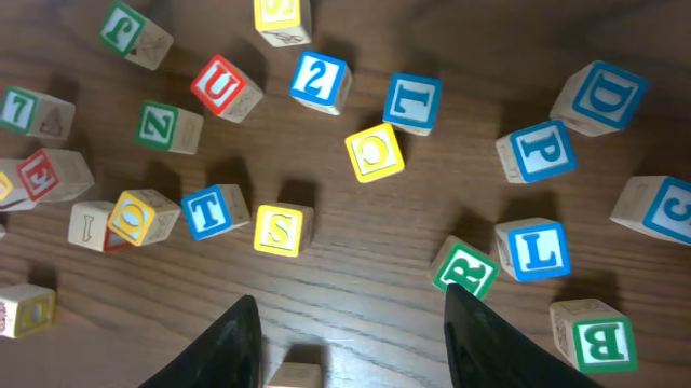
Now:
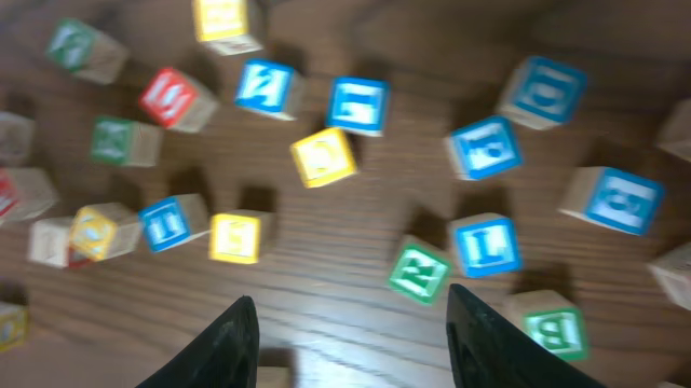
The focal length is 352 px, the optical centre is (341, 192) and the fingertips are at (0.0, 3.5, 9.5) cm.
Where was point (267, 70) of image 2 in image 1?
[319, 62]
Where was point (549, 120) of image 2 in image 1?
[607, 126]
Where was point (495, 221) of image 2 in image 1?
[548, 225]
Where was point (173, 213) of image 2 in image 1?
[213, 203]
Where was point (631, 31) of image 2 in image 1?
out of view
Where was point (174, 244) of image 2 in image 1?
[214, 233]
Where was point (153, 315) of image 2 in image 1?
[186, 305]
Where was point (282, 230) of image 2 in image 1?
[322, 225]
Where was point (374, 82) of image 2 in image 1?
[429, 80]
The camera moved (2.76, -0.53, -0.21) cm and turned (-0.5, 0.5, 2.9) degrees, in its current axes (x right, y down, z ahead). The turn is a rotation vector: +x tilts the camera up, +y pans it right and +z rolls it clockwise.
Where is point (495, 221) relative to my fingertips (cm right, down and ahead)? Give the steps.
Same point in image 1: (548, 225)
Lens distortion: small
Without the rotation = (548, 225) rotated by (0.5, -0.5, -2.9) degrees = (545, 211)
Disparity in x = 545 − 495 = 50 px
Pixels from centre = 545 − 341 = 204 px
Depth = (focal length × move right − pixels from centre × move ahead) / disparity = (352 × 2.76 − 204 × (-0.21)) / 50 = (971.52 − (-42.84)) / 50 = 1014.36 / 50 = 20.3 cm
Right of the camera = (x − centre x) × depth / focal length = (495 − 341) × 20.3 / 352 = 8.9 cm
Down from the camera = (y − centre y) × depth / focal length = (221 − 192) × 20.3 / 352 = 1.7 cm
Offset = (right, down, depth) − fingertips = (8.9, 1.7, 20.3) − (0.0, 3.5, 9.5) = (8.9, -1.8, 10.8) cm
Between the fingers? no
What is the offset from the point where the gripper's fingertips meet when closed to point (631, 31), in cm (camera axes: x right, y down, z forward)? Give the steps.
Same point in image 1: out of view, so can't triangulate
Depth ≈ 21.2 cm
Right of the camera ≈ 17.7 cm
Down from the camera ≈ -9.8 cm
Offset = (right, down, depth) − fingertips = (17.7, -9.8, 21.2) − (0.0, 3.5, 9.5) = (17.7, -13.3, 11.7) cm
Between the fingers? no
